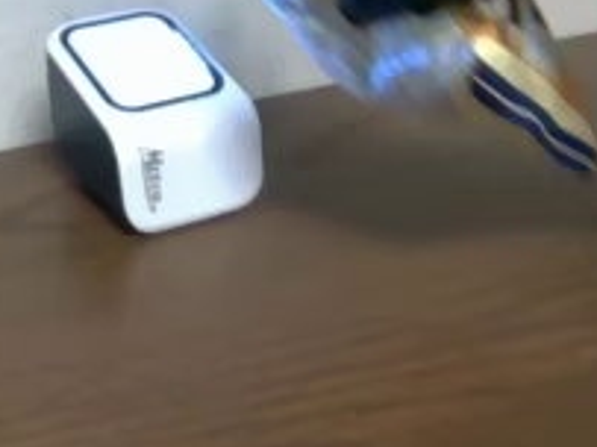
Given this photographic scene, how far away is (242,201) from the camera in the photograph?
53.8 cm

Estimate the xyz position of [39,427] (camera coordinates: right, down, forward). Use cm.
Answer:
(-10.3, 8.1, 36.7)

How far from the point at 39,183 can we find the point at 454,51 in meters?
0.267

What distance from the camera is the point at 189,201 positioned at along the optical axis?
1.695 ft

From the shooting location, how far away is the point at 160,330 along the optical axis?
435mm

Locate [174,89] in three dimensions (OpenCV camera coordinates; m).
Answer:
(-0.068, -0.072, 0.525)

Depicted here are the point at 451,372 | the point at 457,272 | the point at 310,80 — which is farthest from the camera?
the point at 310,80

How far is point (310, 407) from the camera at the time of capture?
39.5 centimetres

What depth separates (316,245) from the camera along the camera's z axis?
517 mm

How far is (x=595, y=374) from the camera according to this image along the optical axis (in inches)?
16.94

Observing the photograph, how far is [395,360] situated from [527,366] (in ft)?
0.180

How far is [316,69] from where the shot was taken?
0.721m

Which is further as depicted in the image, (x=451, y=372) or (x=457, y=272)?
(x=457, y=272)

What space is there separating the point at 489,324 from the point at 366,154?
19.5 centimetres

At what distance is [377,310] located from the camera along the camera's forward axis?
46.4 centimetres

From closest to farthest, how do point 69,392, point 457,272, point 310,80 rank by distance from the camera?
point 69,392 → point 457,272 → point 310,80

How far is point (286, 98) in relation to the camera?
2.325 ft

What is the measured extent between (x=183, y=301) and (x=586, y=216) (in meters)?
0.234

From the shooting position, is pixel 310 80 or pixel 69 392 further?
pixel 310 80

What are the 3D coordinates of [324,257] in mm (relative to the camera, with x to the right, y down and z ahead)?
(11, 18, 508)

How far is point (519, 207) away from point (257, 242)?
0.150 metres

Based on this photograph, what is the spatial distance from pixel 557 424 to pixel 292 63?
379 millimetres
